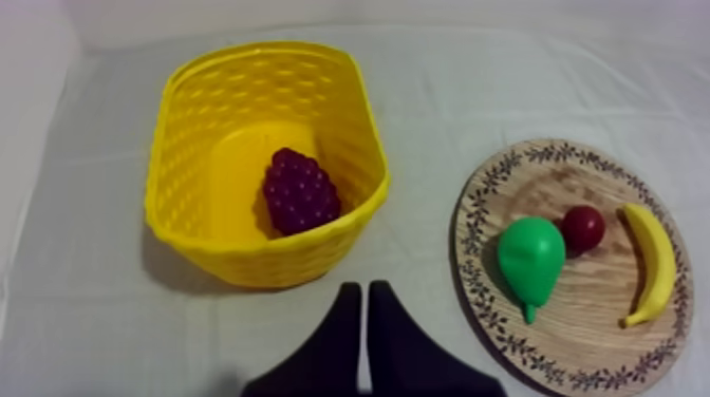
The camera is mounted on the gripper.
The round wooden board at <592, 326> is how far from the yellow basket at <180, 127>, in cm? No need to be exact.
47
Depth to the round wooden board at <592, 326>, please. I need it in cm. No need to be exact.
36
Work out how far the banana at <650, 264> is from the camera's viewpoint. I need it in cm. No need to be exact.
38
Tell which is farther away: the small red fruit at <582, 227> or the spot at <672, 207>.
spot at <672, 207>
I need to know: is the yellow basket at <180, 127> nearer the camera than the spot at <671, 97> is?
Yes.
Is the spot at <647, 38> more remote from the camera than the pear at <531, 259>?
Yes.
